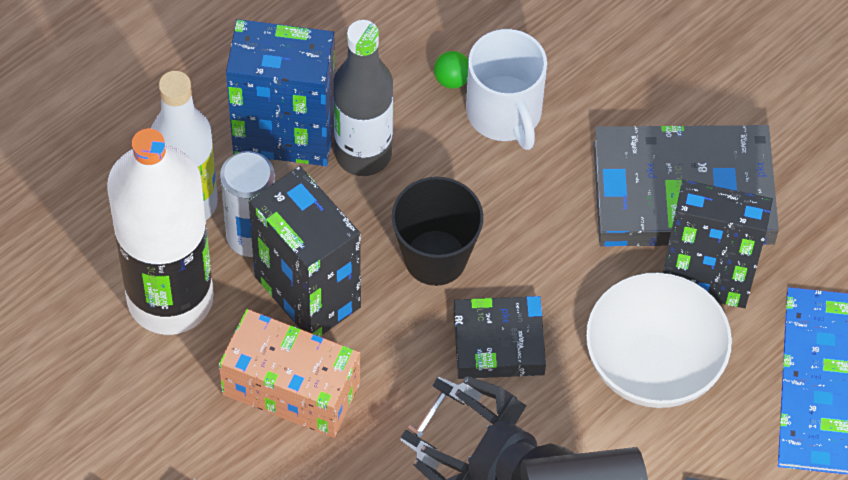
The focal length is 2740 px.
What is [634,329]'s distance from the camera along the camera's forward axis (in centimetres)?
276.4

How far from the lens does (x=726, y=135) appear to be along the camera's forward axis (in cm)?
284.3

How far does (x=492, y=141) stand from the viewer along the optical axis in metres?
2.87

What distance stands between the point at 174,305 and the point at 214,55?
1.103ft

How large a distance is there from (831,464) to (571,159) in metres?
0.43

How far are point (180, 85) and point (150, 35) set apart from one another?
0.31 metres

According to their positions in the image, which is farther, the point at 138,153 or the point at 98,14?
the point at 98,14

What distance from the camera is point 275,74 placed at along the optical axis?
2710mm

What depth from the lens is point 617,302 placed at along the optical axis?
2.75m

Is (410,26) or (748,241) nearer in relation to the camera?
(748,241)

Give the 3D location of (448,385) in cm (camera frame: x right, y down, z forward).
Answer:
(2.3, 13.9, 261.1)

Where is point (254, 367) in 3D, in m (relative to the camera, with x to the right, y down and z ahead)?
(-0.165, 0.124, 2.661)

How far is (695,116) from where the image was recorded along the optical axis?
9.479ft

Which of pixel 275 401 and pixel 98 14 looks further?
pixel 98 14

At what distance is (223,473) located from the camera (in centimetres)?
268.9

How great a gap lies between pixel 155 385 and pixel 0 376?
0.15 meters

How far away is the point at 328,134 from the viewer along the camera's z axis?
2.82 meters
